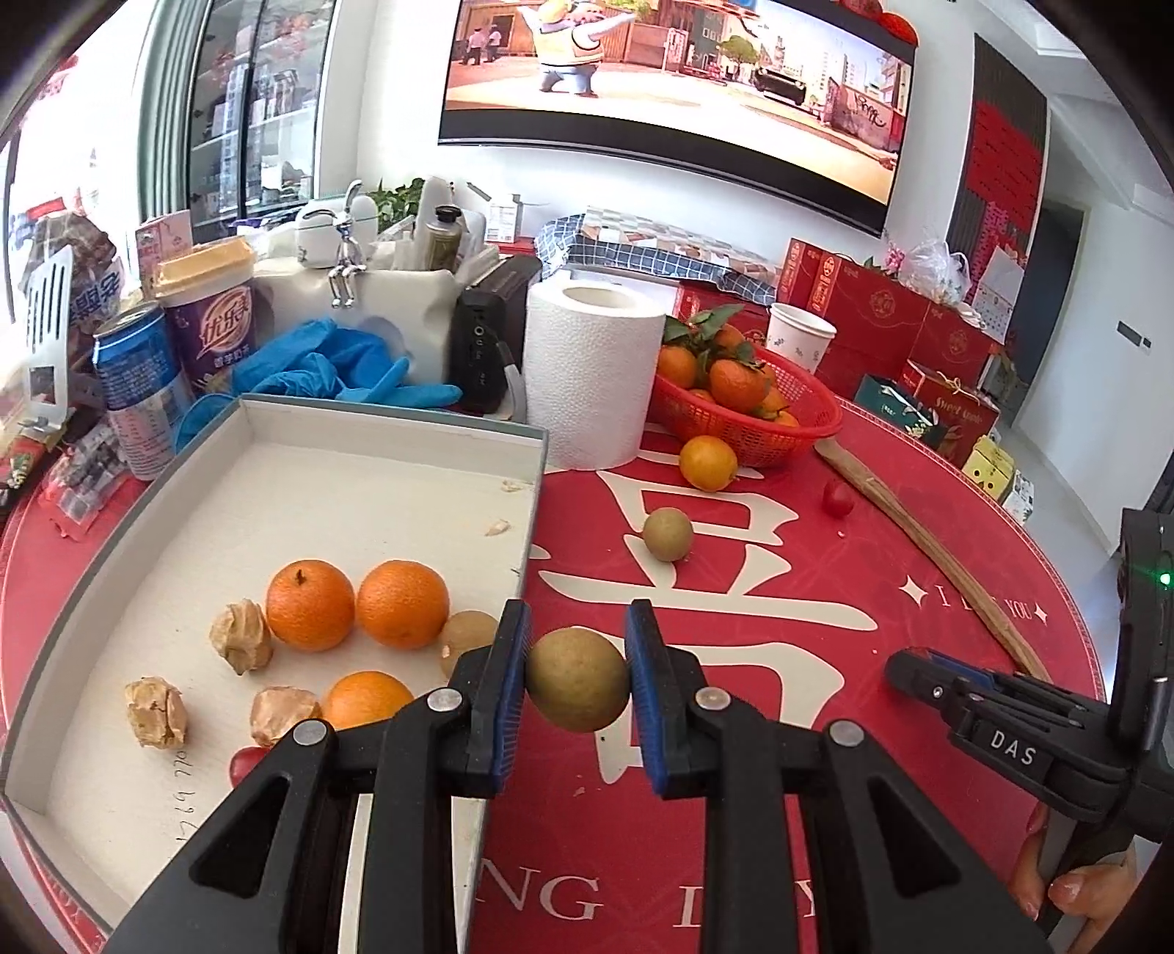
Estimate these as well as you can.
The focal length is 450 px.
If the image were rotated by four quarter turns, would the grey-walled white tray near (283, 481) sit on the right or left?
left
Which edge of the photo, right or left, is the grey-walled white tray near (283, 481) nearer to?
left
